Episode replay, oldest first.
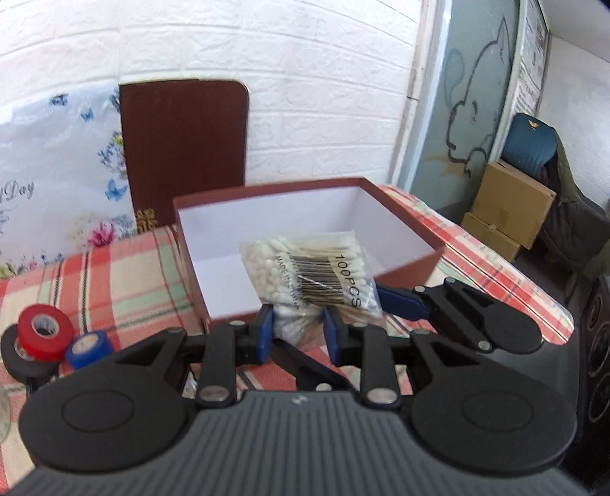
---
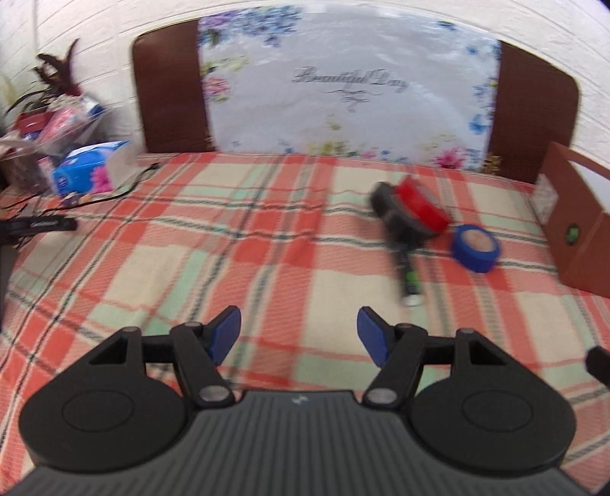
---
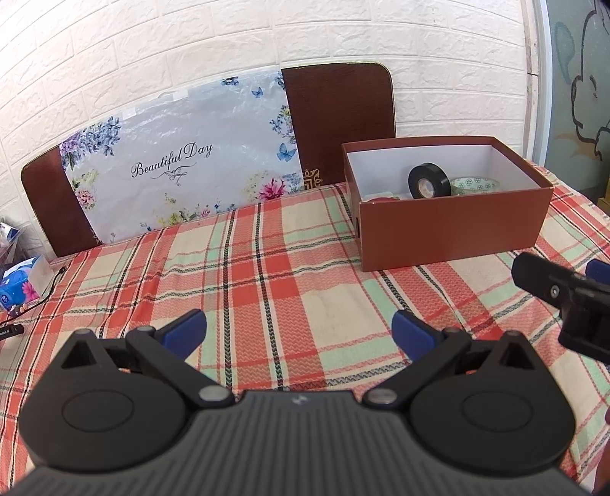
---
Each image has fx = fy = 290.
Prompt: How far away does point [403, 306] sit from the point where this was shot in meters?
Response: roughly 0.289 metres

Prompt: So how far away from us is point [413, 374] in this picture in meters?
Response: roughly 0.066 metres

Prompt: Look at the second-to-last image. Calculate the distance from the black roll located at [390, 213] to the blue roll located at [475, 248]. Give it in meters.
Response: roughly 0.093 metres

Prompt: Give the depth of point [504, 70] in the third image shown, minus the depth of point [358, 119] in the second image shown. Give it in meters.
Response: 0.070 metres

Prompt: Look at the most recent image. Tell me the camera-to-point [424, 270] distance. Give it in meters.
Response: roughly 0.328 metres

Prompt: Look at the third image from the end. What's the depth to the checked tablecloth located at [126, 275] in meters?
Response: roughly 0.327 metres

